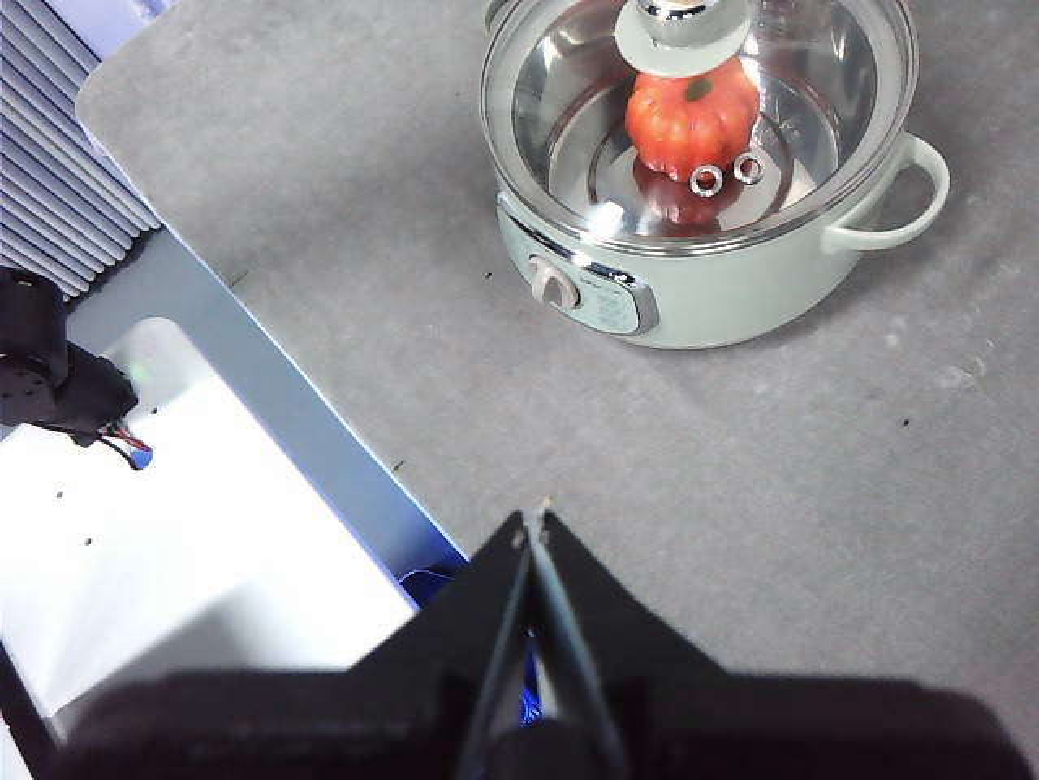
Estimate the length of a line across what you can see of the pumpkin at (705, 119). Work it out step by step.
Actual size ≈ 8.1 cm
Edges: (628, 133), (758, 111)
Apparent size = √((758 − 628)² + (133 − 111)²) = 132 px
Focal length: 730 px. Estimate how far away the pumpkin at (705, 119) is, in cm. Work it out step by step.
Distance from the camera = focal length × actual size / apparent size = 730 × 8.1 / 132 = 44.8 cm
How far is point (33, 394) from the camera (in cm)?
48.8
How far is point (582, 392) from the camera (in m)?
0.51
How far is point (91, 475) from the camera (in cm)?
55.7
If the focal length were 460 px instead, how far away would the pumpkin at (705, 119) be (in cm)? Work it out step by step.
Distance from the camera = focal length × actual size / apparent size = 460 × 8.1 / 132 = 28.2 cm
